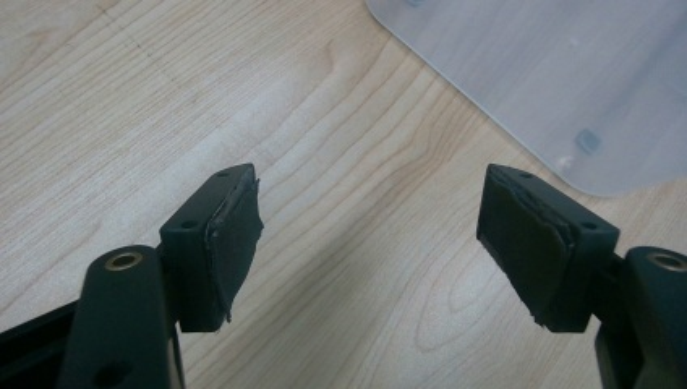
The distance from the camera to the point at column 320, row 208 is 16 centimetres.
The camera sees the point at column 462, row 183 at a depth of 17 centimetres.
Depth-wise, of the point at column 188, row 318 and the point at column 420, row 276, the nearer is the point at column 188, row 318.
